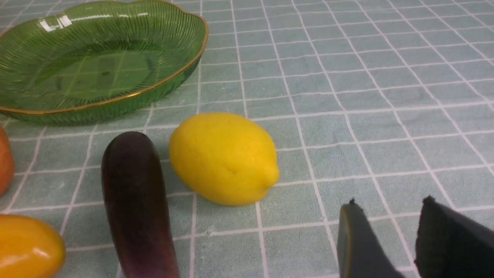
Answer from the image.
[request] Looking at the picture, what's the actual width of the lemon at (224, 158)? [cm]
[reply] 7.9cm
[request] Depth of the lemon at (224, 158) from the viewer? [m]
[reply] 0.232m
